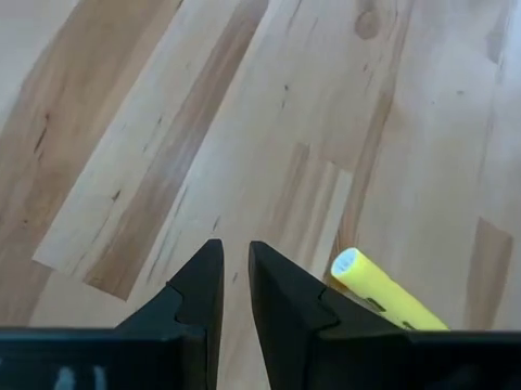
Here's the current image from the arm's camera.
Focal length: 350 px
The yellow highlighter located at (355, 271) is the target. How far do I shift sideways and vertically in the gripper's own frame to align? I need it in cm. 6.1 centimeters to the right / 3.7 centimeters down
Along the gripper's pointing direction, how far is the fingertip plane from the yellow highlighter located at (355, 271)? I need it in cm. 5.3 centimeters
